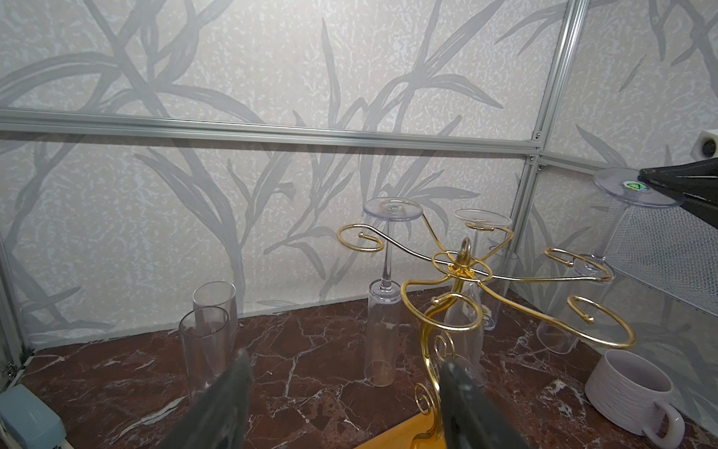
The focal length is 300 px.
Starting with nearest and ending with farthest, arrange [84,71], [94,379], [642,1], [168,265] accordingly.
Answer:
[84,71]
[94,379]
[168,265]
[642,1]

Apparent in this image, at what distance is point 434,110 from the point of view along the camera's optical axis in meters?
0.73

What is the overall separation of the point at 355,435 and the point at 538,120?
861 mm

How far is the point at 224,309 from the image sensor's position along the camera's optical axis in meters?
0.38

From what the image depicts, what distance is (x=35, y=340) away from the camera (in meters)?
0.55

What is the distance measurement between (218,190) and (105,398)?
0.37m

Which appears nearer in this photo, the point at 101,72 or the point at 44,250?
the point at 101,72

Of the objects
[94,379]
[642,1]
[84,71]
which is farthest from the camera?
[642,1]

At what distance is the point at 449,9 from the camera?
0.65 meters

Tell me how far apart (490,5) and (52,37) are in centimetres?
84.4

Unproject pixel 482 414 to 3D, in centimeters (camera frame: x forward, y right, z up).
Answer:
(7.3, 2.8, -4.0)

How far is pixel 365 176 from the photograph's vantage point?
2.368ft

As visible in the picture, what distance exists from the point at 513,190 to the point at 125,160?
98.1cm

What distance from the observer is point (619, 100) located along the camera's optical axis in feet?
2.34

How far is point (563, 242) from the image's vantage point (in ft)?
2.80

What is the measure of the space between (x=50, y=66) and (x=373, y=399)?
0.73 metres

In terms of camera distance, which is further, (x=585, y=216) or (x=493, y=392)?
(x=585, y=216)

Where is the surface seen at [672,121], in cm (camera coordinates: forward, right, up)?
(63.6, 63.9, 20.0)

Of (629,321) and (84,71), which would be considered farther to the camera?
(629,321)

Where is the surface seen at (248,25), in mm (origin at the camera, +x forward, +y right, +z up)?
(517, -202, 339)

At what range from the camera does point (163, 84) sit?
0.50 meters

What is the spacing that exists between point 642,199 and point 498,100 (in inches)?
22.10

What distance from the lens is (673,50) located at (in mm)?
623
